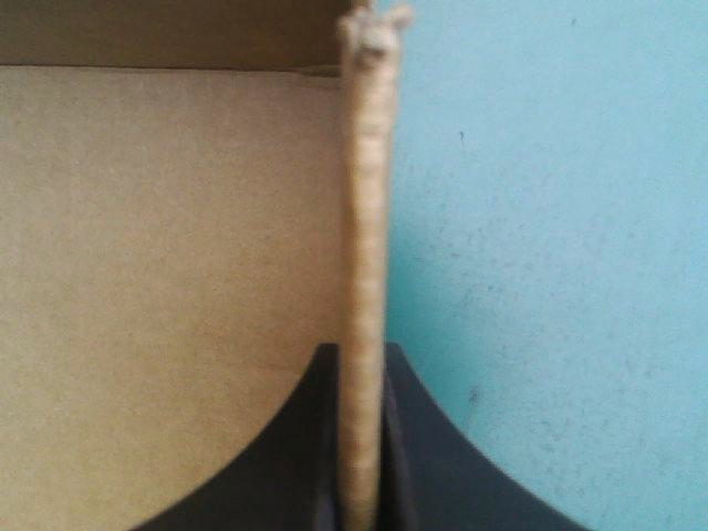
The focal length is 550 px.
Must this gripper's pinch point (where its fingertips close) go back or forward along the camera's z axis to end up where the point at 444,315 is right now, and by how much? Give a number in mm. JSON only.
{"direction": "forward", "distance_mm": 177}

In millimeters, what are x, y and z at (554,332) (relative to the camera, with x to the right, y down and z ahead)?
(107, 49, 291)

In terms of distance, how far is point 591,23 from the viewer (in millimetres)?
298

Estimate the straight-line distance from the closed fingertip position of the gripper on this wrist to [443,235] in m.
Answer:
0.190

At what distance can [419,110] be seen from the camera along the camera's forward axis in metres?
0.308

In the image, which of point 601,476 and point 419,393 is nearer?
point 419,393

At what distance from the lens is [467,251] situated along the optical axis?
0.300m

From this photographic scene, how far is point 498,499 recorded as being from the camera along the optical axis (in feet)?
0.217

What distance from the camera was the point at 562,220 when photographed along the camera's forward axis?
29.5 centimetres

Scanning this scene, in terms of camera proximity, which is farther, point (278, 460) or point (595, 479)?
point (595, 479)

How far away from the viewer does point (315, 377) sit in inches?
4.01

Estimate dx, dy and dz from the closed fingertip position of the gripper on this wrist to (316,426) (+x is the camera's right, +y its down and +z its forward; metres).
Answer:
(-0.007, -0.003, -0.037)

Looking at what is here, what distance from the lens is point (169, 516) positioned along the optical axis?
0.198 ft

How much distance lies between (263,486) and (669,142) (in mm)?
296

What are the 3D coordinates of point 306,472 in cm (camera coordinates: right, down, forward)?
(-0.6, 3.1, 7.2)

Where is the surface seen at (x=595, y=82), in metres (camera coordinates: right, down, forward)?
(0.131, -0.085, 0.296)

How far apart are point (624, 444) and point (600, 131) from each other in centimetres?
16.4

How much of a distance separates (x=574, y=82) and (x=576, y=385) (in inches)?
6.36

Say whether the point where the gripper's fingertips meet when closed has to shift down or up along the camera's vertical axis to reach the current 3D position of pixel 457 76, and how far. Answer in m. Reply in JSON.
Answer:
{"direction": "up", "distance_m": 0.123}

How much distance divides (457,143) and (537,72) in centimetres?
5.7

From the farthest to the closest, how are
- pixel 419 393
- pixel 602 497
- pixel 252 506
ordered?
pixel 602 497, pixel 419 393, pixel 252 506

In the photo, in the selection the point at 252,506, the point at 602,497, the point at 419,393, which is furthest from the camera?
the point at 602,497

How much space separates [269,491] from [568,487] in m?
0.267

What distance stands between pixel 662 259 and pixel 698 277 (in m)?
0.020

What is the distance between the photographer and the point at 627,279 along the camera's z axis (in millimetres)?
289

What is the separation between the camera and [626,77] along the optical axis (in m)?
0.294

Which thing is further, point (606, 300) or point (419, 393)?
point (606, 300)
